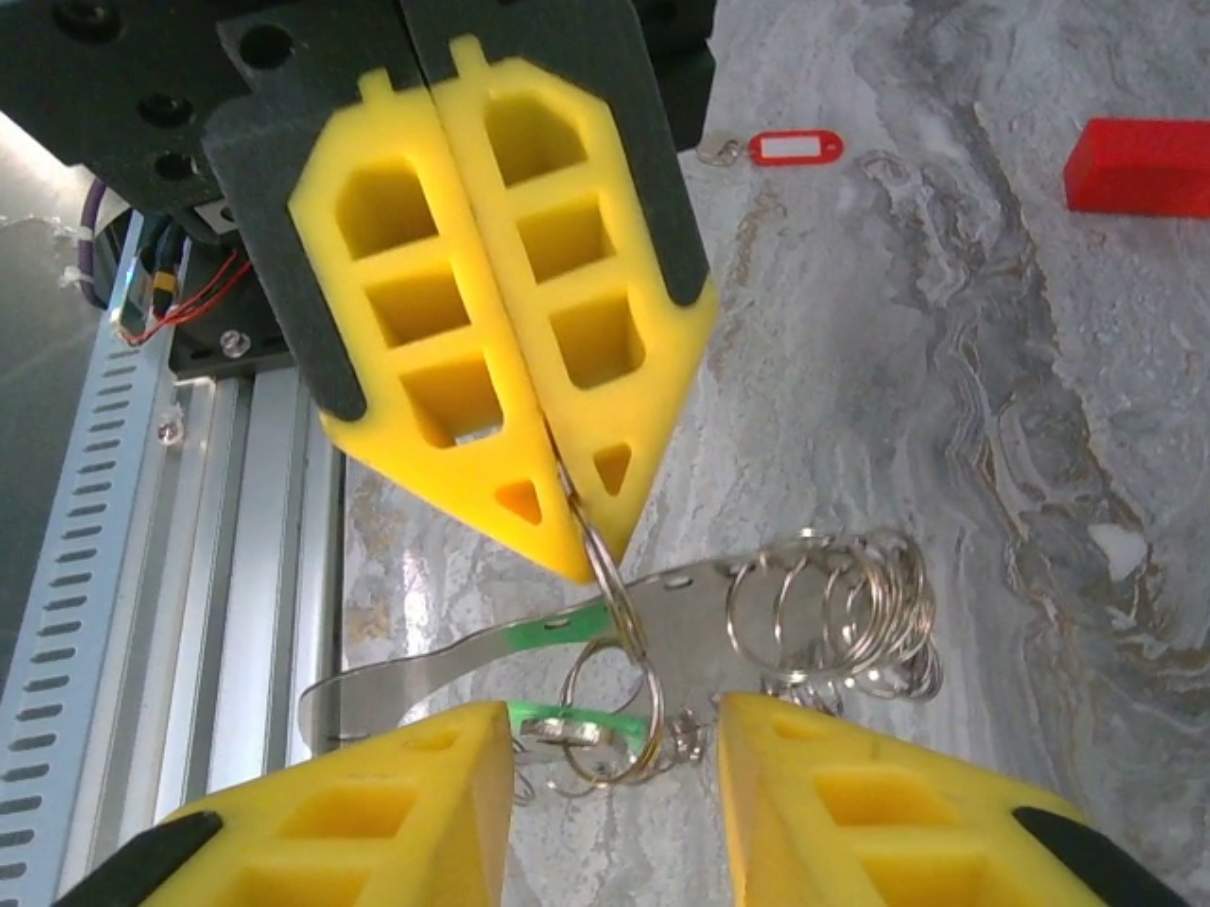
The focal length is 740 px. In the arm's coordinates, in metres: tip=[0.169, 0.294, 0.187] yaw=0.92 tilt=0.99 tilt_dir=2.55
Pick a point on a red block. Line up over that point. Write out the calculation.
Red block: pixel (1127, 165)
Going straight down, the gripper lands at: (659, 834)
Error right in the image ~ 0.216 m
Error up in the image ~ 0.251 m
Image right, in the arm's axes = (cos(yaw), sin(yaw)) = (cos(0.92), sin(0.92)) = (0.606, 0.796)
Image up, in the arm's axes = (-sin(yaw), cos(yaw)) = (-0.796, 0.606)
Move = error right * image right + error up * image up = 0.216 * (0.606, 0.796) + 0.251 * (-0.796, 0.606) = (-0.069, 0.324) m
Goal = tip + move = (0.169, 0.294) + (-0.069, 0.324) = (0.100, 0.618) m
Length of the move = sqrt((-0.069)**2 + 0.324**2) = 0.331 m
Lined up to begin with (within 0.02 m)? 0.331 >= 0.02, so no
